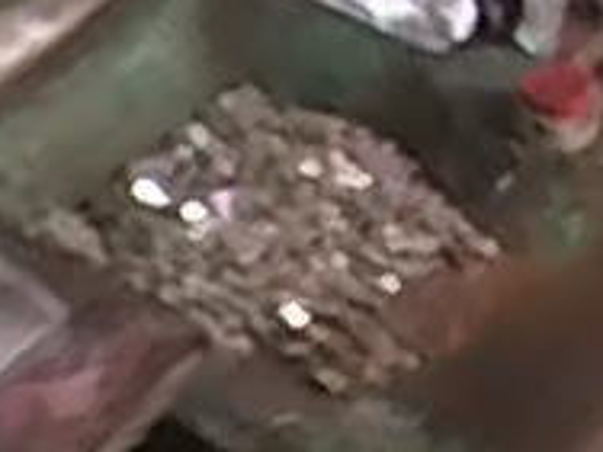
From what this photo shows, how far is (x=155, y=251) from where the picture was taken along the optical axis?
0.569 m

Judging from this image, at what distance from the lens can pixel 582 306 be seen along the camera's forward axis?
57.8cm

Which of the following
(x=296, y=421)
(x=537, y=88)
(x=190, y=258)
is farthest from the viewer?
(x=537, y=88)

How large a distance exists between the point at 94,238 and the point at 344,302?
2.85 inches

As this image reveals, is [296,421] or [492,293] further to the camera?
[492,293]

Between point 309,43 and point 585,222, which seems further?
point 309,43

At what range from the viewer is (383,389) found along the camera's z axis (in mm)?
544

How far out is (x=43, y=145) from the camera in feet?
1.961

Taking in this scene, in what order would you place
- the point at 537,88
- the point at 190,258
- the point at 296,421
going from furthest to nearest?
the point at 537,88 → the point at 190,258 → the point at 296,421

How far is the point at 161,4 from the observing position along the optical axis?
2.156 ft

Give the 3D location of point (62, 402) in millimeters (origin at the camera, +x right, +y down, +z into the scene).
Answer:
(-39, 29, 341)

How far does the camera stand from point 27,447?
0.333 m

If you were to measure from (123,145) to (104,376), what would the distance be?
0.273m

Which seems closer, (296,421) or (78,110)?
(296,421)

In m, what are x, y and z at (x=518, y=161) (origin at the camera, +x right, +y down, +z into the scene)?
(0.066, -0.020, 0.614)

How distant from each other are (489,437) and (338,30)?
19.1 cm

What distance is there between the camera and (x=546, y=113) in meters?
0.614

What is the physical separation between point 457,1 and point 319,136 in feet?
0.514

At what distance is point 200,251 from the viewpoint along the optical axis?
57.3 cm

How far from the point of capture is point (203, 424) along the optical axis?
0.496m

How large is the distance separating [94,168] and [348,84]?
3.73 inches

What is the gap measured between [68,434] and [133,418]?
0.015 meters

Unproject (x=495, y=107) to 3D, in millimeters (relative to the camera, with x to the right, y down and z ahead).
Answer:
(61, -38, 638)
